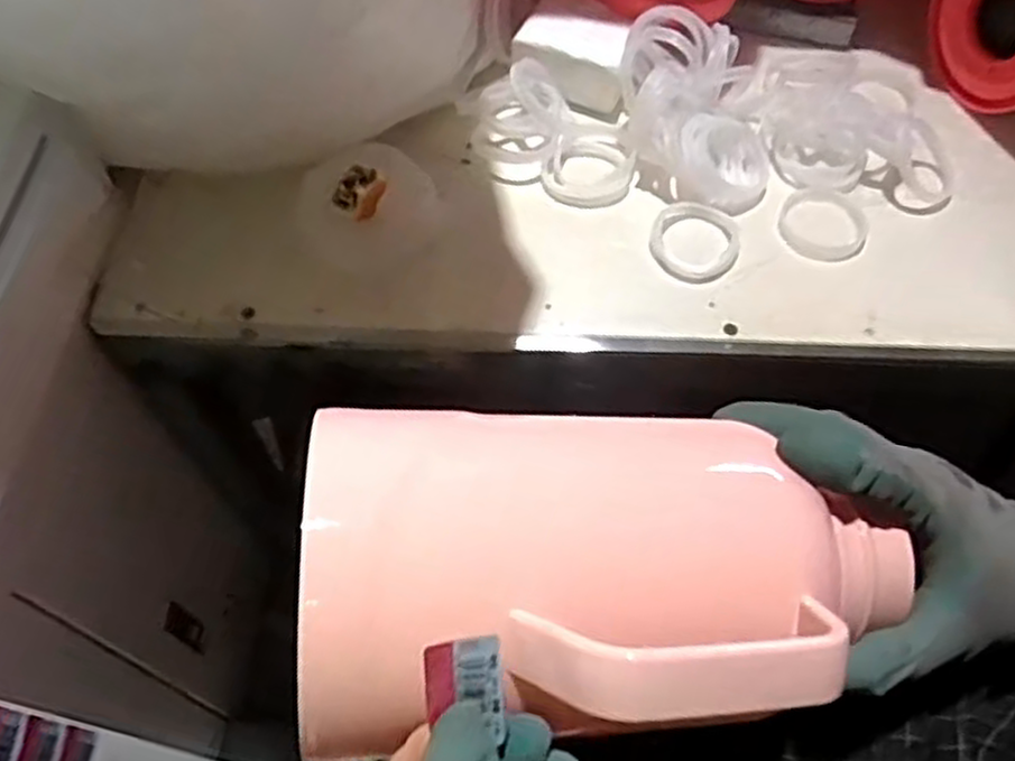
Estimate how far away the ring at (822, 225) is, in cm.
64.6
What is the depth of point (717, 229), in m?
0.623
